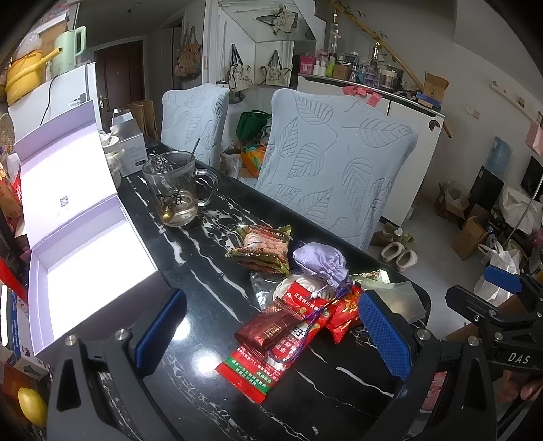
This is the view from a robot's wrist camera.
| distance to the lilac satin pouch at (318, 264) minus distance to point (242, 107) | -69.8 inches |
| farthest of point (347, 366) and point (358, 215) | point (358, 215) |
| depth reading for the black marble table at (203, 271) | 10.7 inches |
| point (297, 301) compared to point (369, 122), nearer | point (297, 301) |
